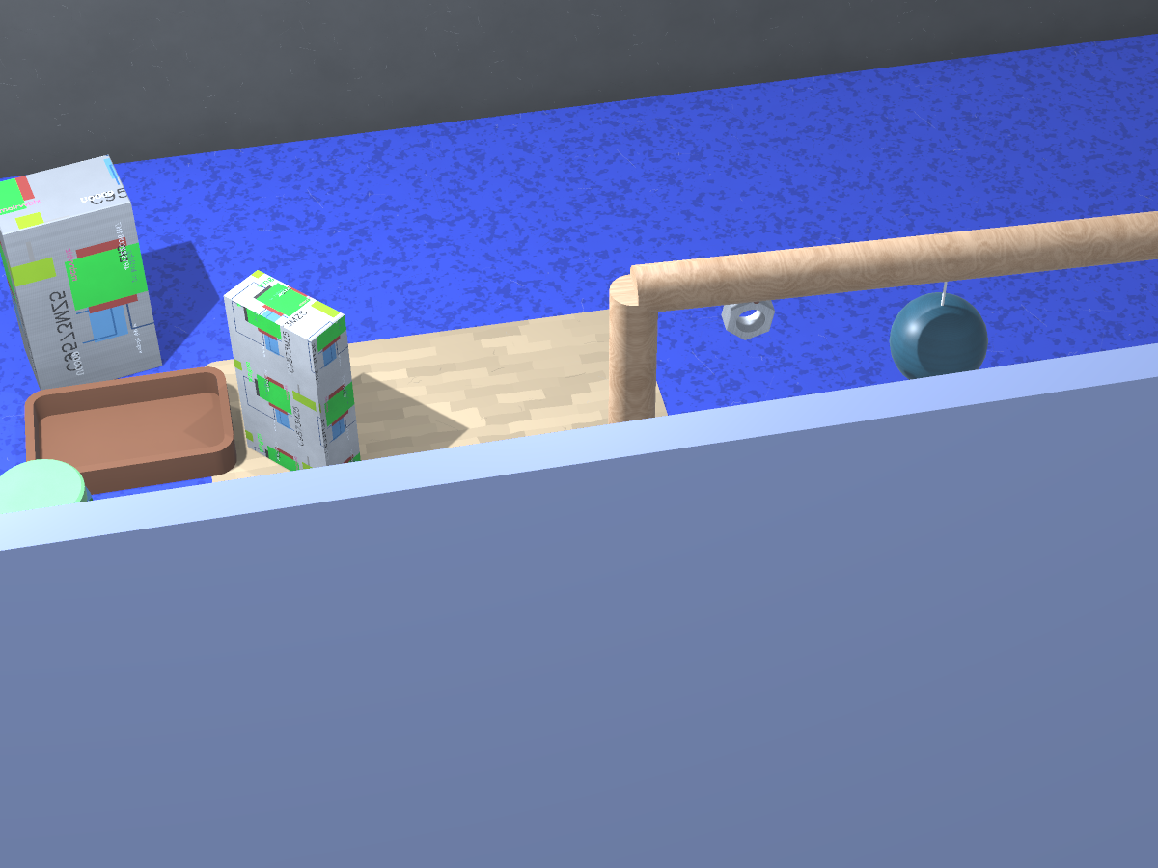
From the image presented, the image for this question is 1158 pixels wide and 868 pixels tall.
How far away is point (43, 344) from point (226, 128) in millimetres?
366

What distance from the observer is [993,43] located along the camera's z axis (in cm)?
205.7

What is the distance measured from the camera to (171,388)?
1.685 meters

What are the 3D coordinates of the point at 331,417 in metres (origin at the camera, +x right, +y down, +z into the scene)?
(-0.186, -0.013, 1.573)

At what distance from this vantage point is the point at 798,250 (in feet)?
3.800

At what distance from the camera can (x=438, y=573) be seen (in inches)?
34.34

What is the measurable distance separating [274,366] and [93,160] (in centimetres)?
24.1

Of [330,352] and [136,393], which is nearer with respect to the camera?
[330,352]

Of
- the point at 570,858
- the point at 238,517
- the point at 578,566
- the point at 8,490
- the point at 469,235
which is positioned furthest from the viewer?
the point at 469,235

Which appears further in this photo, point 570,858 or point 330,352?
point 330,352

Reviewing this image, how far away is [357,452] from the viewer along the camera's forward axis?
1625 mm

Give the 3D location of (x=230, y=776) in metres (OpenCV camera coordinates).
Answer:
(-0.156, 0.154, 0.936)

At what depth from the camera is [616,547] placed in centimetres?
88.4

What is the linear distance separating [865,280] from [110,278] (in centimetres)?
71.9

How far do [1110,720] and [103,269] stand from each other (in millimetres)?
910

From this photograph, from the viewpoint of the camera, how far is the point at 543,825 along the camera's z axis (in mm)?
1011

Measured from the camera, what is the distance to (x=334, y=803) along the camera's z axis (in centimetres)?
96.5
